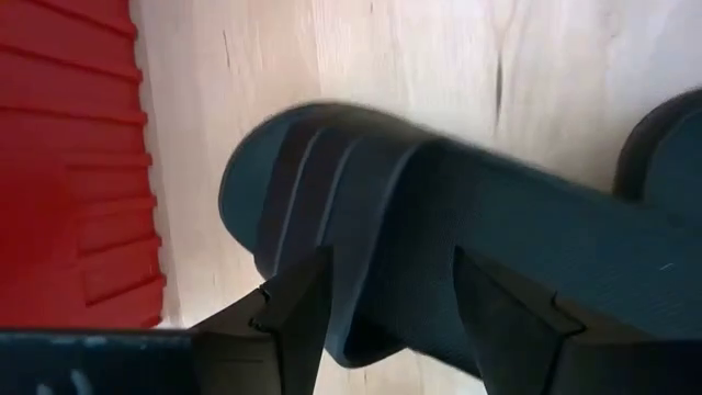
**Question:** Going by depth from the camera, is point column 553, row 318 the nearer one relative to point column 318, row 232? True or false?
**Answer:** true

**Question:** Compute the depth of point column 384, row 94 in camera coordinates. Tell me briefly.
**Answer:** Point column 384, row 94 appears at a camera distance of 19.9 centimetres.

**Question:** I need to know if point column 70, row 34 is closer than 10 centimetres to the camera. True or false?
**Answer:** false

